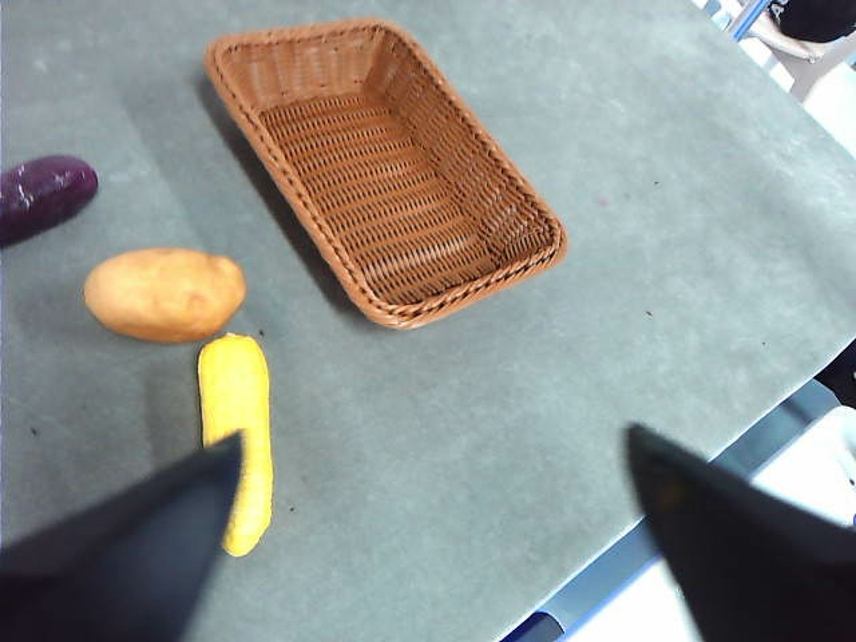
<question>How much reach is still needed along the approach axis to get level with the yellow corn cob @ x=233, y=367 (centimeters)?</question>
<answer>22.8 cm</answer>
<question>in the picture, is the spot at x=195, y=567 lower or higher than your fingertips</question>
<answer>Lower</answer>
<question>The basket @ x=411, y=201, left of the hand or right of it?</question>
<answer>Left</answer>
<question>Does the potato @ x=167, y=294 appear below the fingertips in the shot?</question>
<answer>No</answer>
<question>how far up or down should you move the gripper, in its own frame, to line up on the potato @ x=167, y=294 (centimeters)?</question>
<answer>Down by 4.3 cm</answer>
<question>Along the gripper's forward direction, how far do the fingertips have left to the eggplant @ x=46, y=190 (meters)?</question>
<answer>0.299 m</answer>
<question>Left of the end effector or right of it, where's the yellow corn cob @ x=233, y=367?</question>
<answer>Left</answer>
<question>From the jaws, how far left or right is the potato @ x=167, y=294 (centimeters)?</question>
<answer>Left by 16.5 cm</answer>
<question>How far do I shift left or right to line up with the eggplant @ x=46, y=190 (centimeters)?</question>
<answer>Left by 26.3 cm</answer>
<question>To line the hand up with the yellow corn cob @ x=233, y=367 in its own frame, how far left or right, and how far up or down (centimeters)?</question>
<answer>Left by 12.7 cm, down by 8.6 cm</answer>
